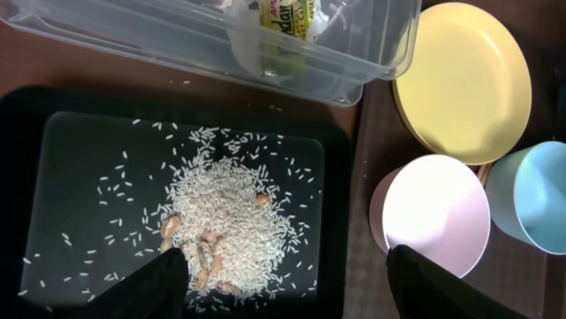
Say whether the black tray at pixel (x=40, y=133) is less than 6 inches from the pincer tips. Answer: no
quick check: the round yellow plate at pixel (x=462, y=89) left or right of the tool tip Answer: right
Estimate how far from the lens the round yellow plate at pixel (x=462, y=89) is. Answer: 13.4 inches
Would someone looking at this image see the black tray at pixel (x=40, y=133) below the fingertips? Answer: no
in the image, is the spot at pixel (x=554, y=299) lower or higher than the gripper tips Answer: lower
